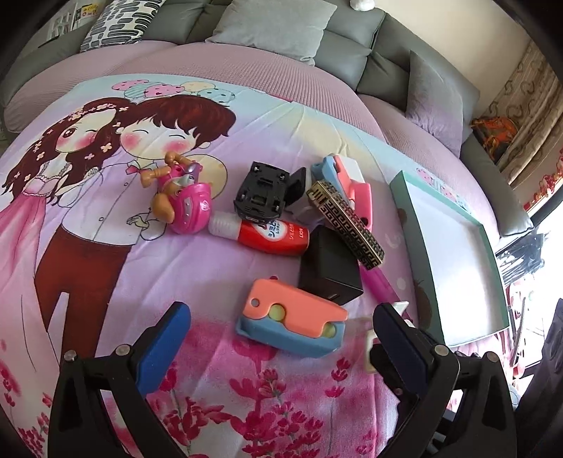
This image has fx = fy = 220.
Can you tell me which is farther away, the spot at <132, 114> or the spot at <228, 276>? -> The spot at <132, 114> is the more distant one.
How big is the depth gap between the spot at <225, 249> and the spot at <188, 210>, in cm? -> My estimate is 2.6cm.
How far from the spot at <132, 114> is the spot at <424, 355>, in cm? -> Straight line: 33.6cm.
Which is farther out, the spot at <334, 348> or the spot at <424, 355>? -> The spot at <334, 348> lies farther out.
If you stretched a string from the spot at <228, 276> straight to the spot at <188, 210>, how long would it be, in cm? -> Best guess: 5.2cm.
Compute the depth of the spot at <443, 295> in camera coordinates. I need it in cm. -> Close to 20.9cm.
